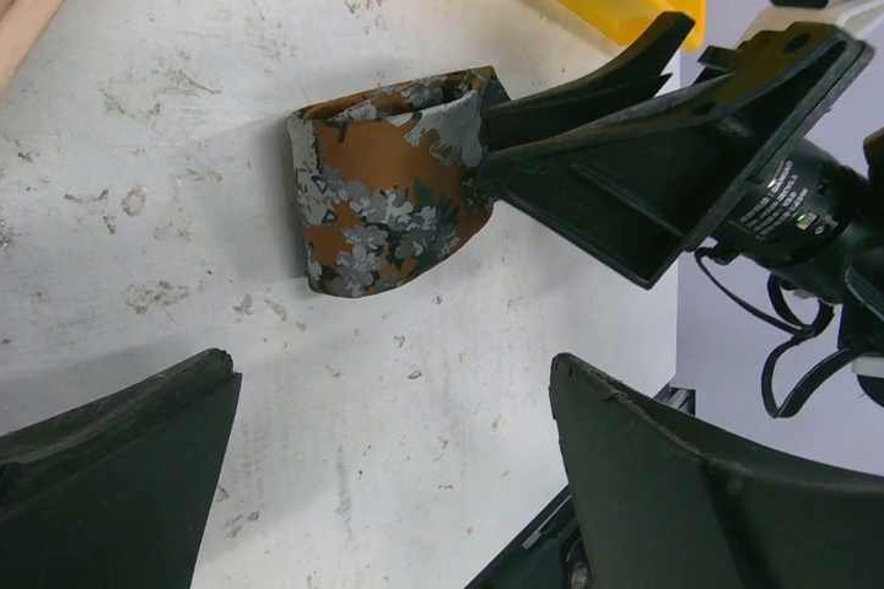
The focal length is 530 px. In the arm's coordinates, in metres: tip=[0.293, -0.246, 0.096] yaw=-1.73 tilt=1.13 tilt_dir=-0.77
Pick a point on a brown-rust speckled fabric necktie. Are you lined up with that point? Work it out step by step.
Brown-rust speckled fabric necktie: pixel (387, 146)
Going straight down, the gripper lands at: (226, 337)
Offset right in the picture ≈ 0.023 m
Offset up in the picture ≈ 0.067 m
Picture right, in the arm's axes = (cos(yaw), sin(yaw)) = (cos(-1.73), sin(-1.73)) = (-0.159, -0.987)
Picture up, in the arm's axes = (-sin(yaw), cos(yaw)) = (0.987, -0.159)
Move = offset right × picture right + offset up × picture up = 0.023 × (-0.159, -0.987) + 0.067 × (0.987, -0.159) = (0.062, -0.033) m
New position = tip + move = (0.293, -0.246) + (0.062, -0.033) = (0.355, -0.279) m
Distance to move = √(0.062² + (-0.033)²) = 0.070 m
Lined up (within 0.02 m)? 0.070 ≥ 0.02, so no
